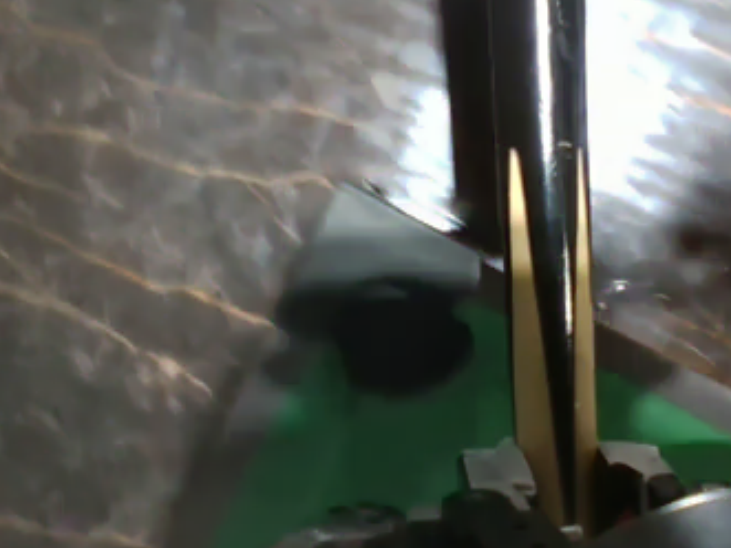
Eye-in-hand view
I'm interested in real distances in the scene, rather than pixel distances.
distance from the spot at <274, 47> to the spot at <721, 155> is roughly 139 millimeters
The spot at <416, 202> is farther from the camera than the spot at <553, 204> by 137 millimeters.
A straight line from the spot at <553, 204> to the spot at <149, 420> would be 189 millimeters long.
